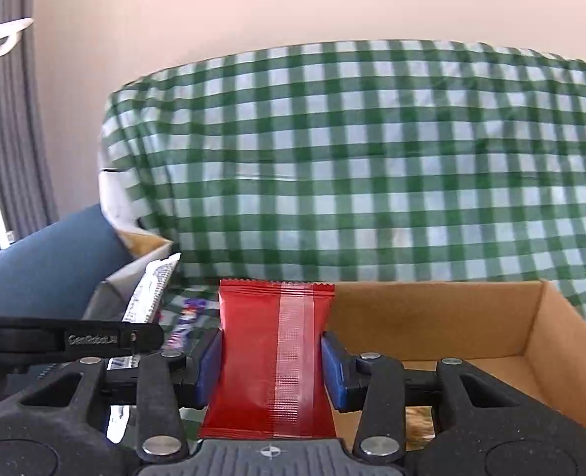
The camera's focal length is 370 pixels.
For the point at (577, 184) versus the red snack packet at (270, 355), the deeper object is the point at (577, 184).
The real-world distance between the point at (577, 184) and the red snack packet at (270, 355) is approximately 26.5 in.
The z-distance from the camera to the point at (580, 201) is 20.2 in.
The point at (375, 293) is at a depth of 14.8 in.
From the camera's viewpoint, the closer of the point at (449, 197) and the point at (5, 109) is the point at (449, 197).
The point at (34, 45) sits 30.8 in from the camera.
From where the picture was taken, the point at (324, 20) is about 27.2 in away.
